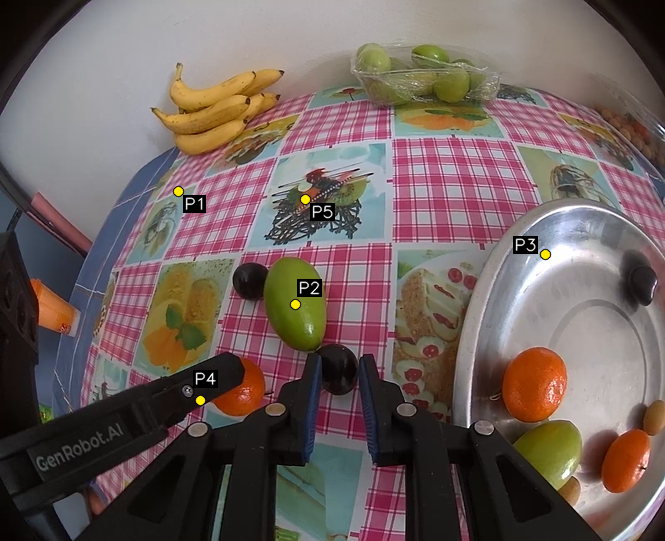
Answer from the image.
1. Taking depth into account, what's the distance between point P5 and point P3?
191 millimeters
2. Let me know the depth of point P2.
135 millimeters
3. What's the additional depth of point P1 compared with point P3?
178 millimeters
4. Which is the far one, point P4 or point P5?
point P5
